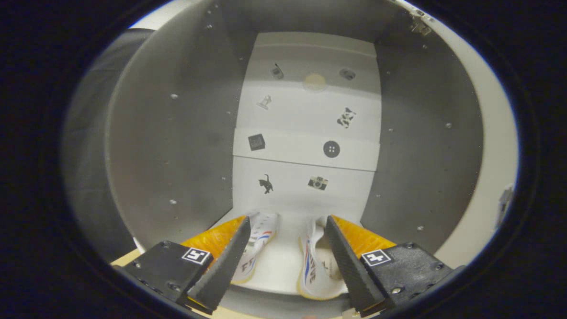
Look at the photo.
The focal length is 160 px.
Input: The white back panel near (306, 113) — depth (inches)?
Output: around 13.3 inches
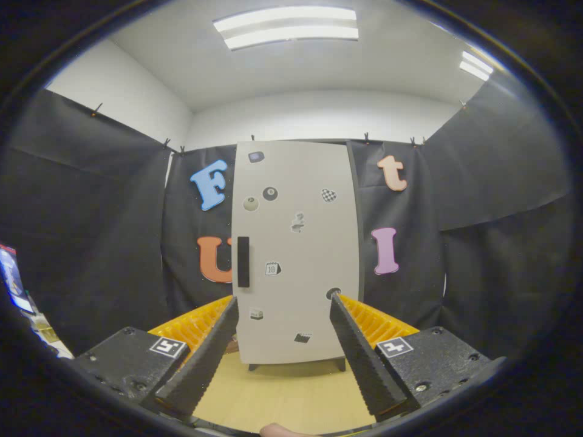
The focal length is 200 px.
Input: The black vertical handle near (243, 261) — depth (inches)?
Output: around 20.7 inches
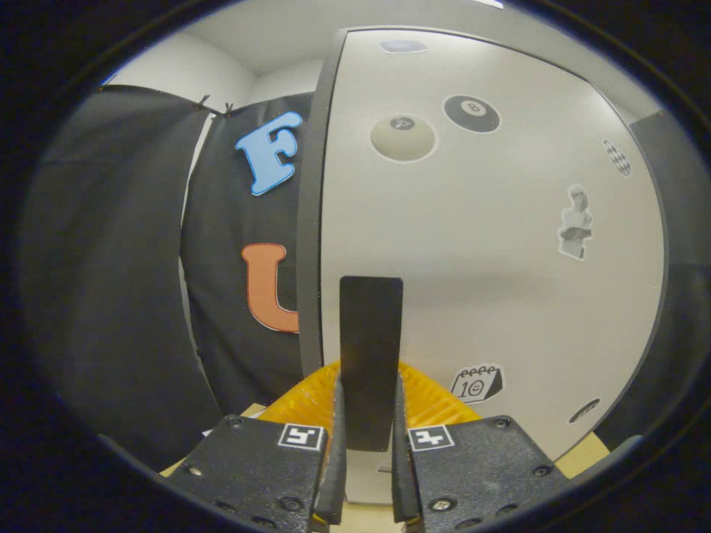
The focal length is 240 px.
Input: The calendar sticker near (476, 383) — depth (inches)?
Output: around 5.4 inches
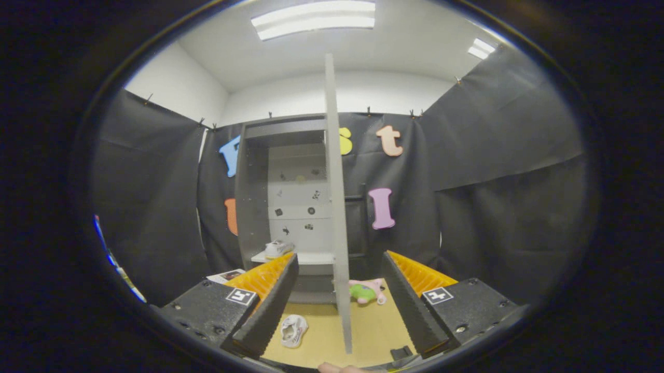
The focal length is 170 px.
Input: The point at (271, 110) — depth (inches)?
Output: around 64.5 inches
